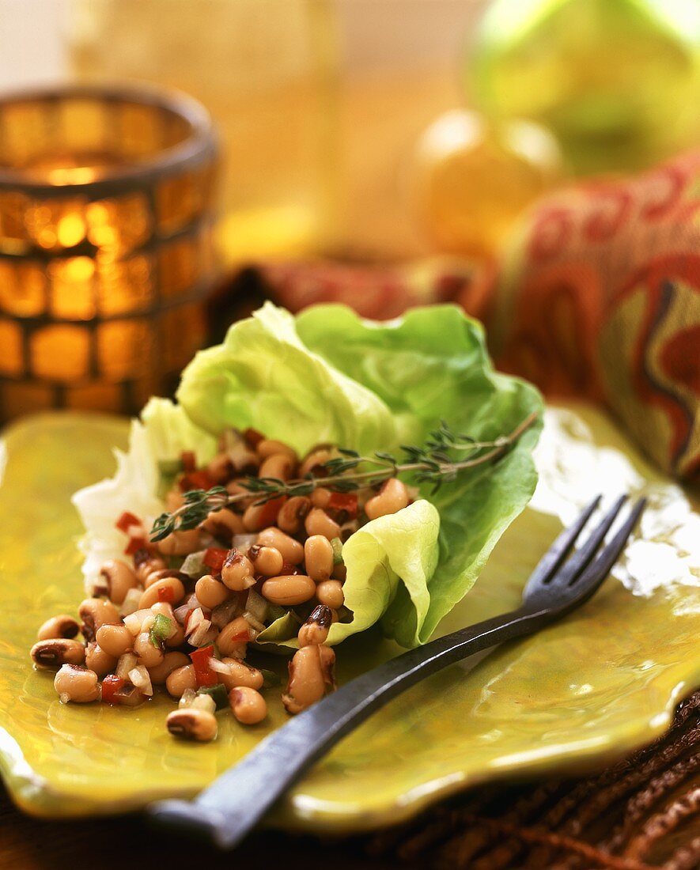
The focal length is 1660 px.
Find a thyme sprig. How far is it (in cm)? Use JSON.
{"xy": [349, 474], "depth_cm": 39.9}
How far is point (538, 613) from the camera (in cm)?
39.0
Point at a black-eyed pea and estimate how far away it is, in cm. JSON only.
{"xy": [308, 678], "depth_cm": 35.8}
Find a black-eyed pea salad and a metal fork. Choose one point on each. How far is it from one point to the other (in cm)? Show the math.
Black-eyed pea salad: at (217, 591), depth ≈ 37.3 cm
Metal fork: at (387, 680), depth ≈ 35.3 cm
Gap across the image ≈ 4.2 cm
Depth gap = 37.3 − 35.3 = 2.0 cm
Straight-line distance = √(gap across the image² + depth gap²) = √(4.2² + 2.0²) = 4.7 cm
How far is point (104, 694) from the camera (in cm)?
36.4
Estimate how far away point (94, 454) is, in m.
0.47
